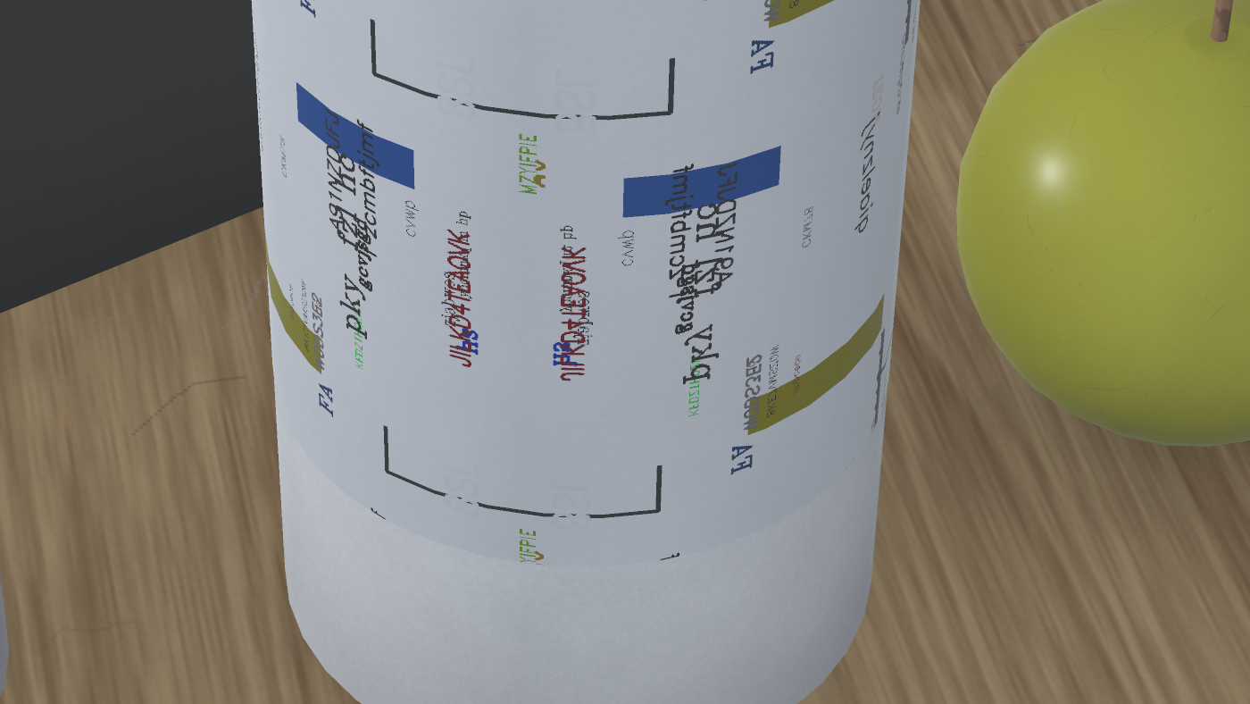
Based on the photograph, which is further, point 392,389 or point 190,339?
point 190,339

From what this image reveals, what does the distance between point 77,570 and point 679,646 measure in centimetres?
9.9

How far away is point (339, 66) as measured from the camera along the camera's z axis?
0.465 m

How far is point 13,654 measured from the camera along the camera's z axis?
0.545 meters

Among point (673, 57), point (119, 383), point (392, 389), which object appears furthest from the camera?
point (119, 383)

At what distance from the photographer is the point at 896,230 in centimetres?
50.7

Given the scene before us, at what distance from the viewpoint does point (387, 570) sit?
0.516 metres

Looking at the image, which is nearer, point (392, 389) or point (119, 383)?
point (392, 389)

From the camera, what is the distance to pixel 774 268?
18.87 inches

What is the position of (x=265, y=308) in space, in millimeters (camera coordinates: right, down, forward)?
(-58, -7, 606)

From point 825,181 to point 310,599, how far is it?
0.111m

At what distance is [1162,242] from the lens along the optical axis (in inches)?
21.28

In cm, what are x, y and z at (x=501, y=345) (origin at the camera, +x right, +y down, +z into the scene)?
(-1.6, -0.1, 48.0)

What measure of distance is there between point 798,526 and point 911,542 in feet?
0.181

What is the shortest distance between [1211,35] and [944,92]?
0.347 ft

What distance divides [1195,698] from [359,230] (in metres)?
0.148

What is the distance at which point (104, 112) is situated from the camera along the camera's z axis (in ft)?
1.946

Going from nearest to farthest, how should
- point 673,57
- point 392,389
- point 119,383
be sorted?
point 673,57, point 392,389, point 119,383

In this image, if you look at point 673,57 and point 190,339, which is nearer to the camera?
point 673,57

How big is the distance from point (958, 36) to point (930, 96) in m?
0.019

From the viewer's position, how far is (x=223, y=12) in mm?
597

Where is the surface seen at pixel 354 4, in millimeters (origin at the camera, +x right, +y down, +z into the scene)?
(-33, -42, 456)

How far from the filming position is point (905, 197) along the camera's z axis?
631mm
